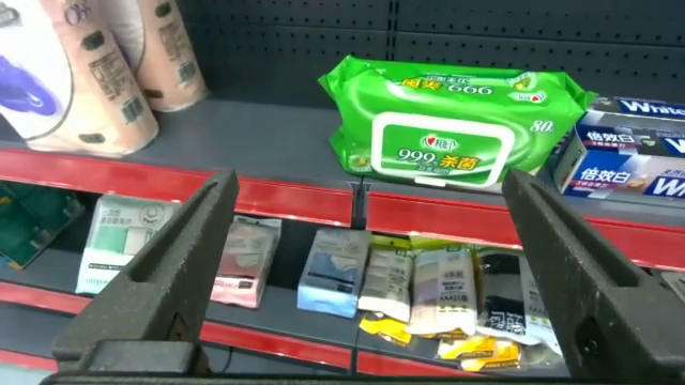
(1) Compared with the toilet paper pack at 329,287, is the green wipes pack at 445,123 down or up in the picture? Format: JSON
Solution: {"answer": "up"}
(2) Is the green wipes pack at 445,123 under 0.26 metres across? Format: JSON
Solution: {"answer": true}
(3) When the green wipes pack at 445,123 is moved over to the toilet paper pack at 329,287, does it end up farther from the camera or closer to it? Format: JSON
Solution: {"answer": "farther"}
